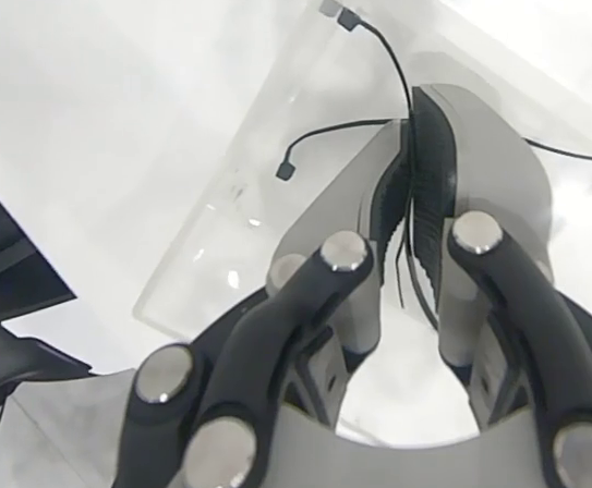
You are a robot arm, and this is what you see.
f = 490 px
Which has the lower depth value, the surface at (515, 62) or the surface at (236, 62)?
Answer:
surface at (515, 62)
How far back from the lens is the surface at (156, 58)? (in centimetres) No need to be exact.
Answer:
14
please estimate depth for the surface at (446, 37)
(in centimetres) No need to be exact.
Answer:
11
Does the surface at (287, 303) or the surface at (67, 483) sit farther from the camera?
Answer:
surface at (67, 483)
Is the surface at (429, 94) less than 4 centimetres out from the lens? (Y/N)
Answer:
N.
